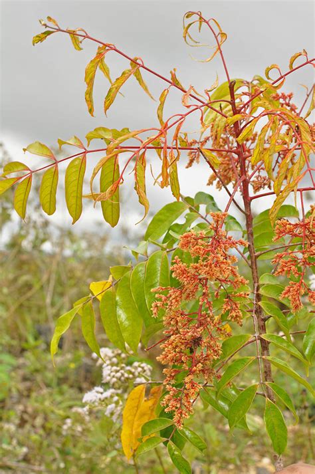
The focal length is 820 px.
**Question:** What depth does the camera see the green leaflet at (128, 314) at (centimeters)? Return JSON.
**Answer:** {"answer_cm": 75.0}

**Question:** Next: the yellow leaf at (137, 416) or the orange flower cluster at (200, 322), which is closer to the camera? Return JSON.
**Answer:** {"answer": "orange flower cluster"}

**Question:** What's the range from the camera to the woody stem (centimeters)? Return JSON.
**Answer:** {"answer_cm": 75.3}

